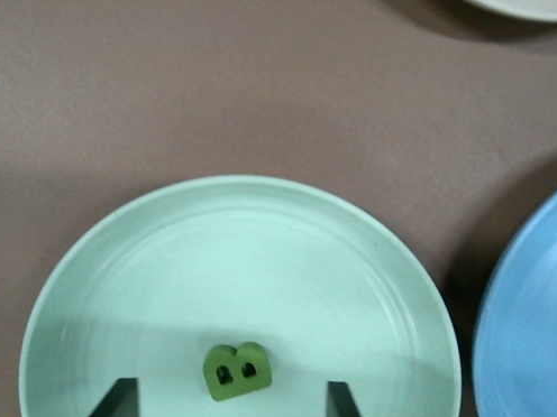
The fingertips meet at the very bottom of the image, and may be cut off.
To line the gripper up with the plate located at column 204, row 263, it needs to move 1.5 cm left.
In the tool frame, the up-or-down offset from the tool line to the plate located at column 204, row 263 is 5.1 cm up.
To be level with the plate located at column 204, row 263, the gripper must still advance 4.5 cm.
